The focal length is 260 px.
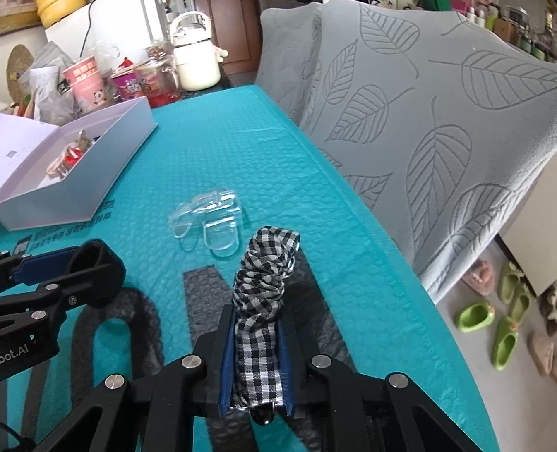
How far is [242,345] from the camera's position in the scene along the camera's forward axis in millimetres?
94

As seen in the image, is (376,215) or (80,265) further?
(376,215)

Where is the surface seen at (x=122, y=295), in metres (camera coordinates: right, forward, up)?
(-0.114, 0.157, -0.050)

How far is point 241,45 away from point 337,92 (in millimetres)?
3706

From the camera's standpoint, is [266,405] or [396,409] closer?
[396,409]

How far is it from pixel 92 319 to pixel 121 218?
0.349 feet

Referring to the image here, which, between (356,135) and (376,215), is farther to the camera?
(356,135)

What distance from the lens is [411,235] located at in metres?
0.290

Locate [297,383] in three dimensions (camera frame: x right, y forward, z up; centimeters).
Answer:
(0.7, 6.6, -4.7)

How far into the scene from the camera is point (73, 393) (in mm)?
102

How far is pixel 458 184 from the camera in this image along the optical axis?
23.0 cm

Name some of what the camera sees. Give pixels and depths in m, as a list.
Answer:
- black-and-white checked scrunchie (262, 277): 0.114 m

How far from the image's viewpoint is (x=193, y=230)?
0.192 meters

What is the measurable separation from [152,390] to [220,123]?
0.332m

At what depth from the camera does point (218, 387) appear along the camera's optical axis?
64mm

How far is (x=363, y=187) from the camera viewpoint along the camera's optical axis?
0.353 metres

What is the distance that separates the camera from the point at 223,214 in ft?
0.615

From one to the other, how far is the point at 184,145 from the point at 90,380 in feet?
0.907
